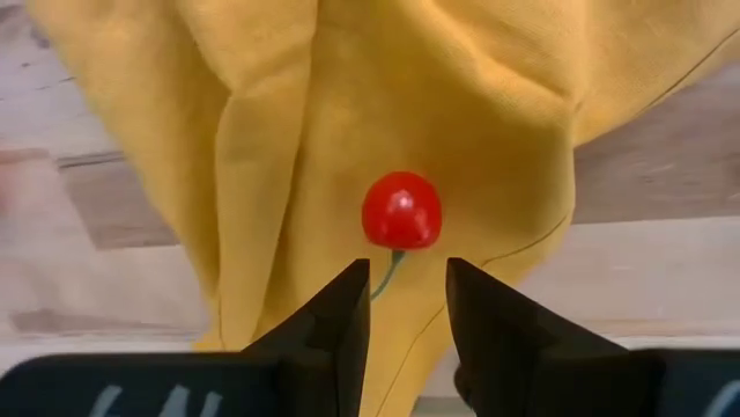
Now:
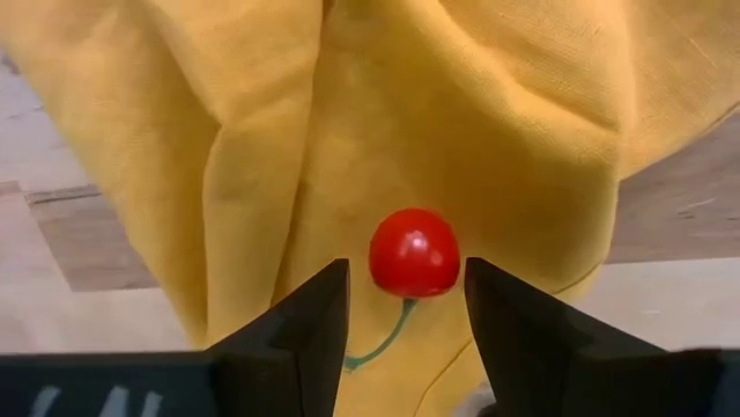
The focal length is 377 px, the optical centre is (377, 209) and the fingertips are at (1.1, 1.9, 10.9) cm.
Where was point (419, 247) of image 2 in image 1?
[405, 206]
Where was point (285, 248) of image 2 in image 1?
[287, 204]
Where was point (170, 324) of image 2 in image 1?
[186, 279]
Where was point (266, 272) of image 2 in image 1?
[271, 226]
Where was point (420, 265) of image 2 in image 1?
[407, 221]
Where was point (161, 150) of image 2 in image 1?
[177, 116]
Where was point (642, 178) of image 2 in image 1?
[602, 144]
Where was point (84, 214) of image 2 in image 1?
[106, 178]
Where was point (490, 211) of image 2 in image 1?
[468, 172]
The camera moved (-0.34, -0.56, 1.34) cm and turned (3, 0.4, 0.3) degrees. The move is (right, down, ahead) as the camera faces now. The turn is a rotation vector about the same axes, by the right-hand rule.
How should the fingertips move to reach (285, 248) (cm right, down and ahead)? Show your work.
In image 1: (287, 204)
Lens distortion: small
Corrected for the turn = (287, 204) rotated by (-3, -0.4, -0.3) degrees = (284, 224)
Parallax in y = 224 − 248 = -24 px
Pixels from centre = 224 − 209 = 15 px
Depth = (focal length × move down − pixels from centre × move ahead) / parallax = (377 × (-0.56) − 15 × 1.34) / (-24) = (-211.12 − 20.1) / (-24) = -231.22 / (-24) = 9.6 cm
Right of the camera = (x − centre x) × depth / focal length = (285 − 377) × 9.6 / 377 = -2.3 cm
Down from the camera = (y − centre y) × depth / focal length = (248 − 209) × 9.6 / 377 = 1.0 cm
From the fingertips = (right, down, depth) − fingertips = (-2.3, 1.0, 9.6) − (1.1, 1.9, 10.9) = (-3.4, -0.9, -1.3) cm
Would the fingertips close on that exact spot? maybe
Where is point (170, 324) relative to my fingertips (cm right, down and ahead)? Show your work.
In image 1: (186, 279)
Lens distortion: small
Corrected for the turn = (186, 279) rotated by (-3, -0.4, -0.3) degrees = (181, 301)
Parallax in y = 301 − 324 = -23 px
Pixels from centre = 301 − 209 = 92 px
Depth = (focal length × move down − pixels from centre × move ahead) / parallax = (377 × (-0.56) − 92 × 1.34) / (-23) = (-211.12 − 123.28) / (-23) = -334.4 / (-23) = 14.5 cm
Right of the camera = (x − centre x) × depth / focal length = (170 − 377) × 14.5 / 377 = -8.0 cm
Down from the camera = (y − centre y) × depth / focal length = (324 − 209) × 14.5 / 377 = 4.4 cm
From the fingertips = (right, down, depth) − fingertips = (-8.0, 4.4, 14.5) − (1.1, 1.9, 10.9) = (-9.1, 2.5, 3.6) cm
Would the fingertips close on that exact spot? no
